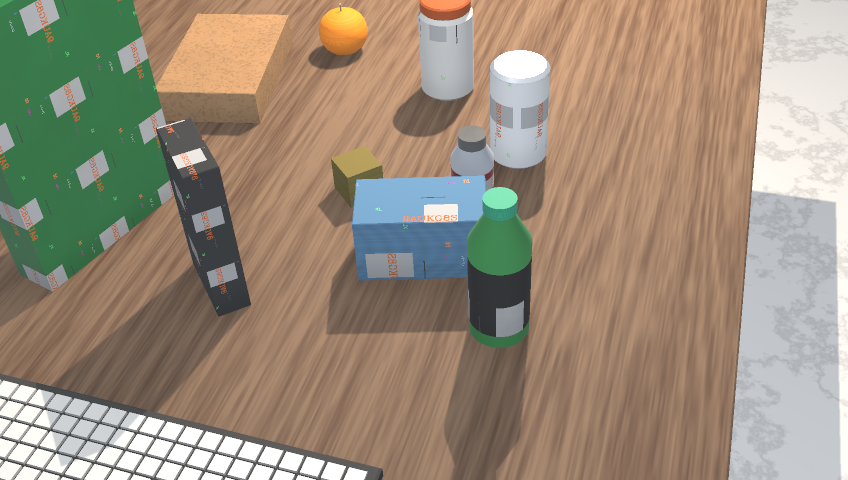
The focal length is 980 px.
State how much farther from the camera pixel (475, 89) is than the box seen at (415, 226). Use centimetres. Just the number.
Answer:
31
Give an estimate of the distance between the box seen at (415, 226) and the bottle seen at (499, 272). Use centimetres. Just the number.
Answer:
13
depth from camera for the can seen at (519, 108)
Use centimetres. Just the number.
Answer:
107
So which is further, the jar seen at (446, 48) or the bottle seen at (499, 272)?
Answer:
jar
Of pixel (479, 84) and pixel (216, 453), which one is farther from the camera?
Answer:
pixel (479, 84)
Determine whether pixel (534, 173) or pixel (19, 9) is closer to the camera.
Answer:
pixel (19, 9)
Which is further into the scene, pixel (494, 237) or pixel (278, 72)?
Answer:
pixel (278, 72)
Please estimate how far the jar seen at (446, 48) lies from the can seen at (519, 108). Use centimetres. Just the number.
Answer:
16
